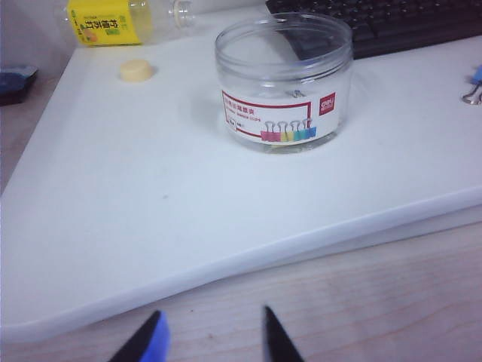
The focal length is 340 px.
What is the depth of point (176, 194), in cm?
23.5
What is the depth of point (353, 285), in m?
0.23
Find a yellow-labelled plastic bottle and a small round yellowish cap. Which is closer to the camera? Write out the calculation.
Yellow-labelled plastic bottle: at (96, 23), depth: about 43.3 cm
Small round yellowish cap: at (136, 69), depth: about 36.8 cm
Comparison: 36.8 < 43.3
Answer: small round yellowish cap
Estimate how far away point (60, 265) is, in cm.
20.0
